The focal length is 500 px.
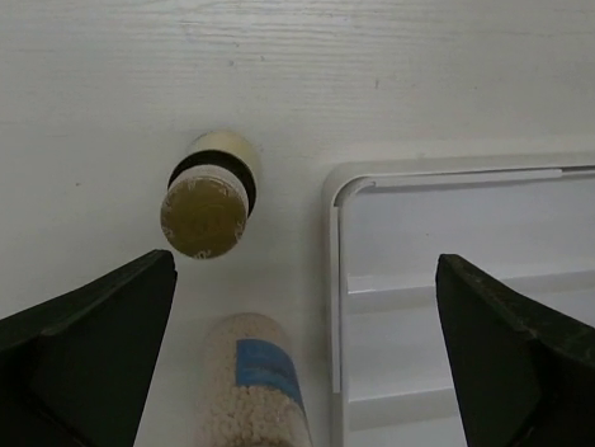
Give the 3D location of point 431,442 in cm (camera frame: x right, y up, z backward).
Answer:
(9.9, -16.1, -36.5)

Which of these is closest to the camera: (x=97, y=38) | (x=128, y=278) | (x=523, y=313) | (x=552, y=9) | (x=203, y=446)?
(x=523, y=313)

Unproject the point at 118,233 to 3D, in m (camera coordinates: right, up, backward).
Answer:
(-0.109, -0.006, -0.311)

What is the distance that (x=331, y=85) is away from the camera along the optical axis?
305 millimetres

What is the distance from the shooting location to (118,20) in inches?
11.19

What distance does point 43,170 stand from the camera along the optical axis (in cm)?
29.8

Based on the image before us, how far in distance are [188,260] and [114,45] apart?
0.444ft

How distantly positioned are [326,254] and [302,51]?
0.409 feet

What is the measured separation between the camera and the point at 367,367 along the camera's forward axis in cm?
34.3

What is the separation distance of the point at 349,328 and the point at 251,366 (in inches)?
3.59

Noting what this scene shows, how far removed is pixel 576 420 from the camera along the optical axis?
65mm

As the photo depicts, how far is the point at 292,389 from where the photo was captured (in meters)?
0.262

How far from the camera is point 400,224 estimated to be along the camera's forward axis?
0.321 metres

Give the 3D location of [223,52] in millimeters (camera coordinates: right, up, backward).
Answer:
(-43, 101, -294)

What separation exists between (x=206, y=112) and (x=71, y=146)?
0.266 feet

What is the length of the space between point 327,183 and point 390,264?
6.9cm

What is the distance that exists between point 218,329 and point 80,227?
0.106 meters

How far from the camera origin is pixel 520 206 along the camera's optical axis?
32.9 cm

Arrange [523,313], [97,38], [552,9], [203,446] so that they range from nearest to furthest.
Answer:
[523,313]
[203,446]
[97,38]
[552,9]

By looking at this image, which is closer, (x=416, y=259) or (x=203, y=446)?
(x=203, y=446)

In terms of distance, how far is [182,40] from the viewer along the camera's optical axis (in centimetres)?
29.0

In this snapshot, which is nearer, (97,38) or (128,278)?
(128,278)

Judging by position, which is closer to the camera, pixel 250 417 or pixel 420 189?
pixel 250 417
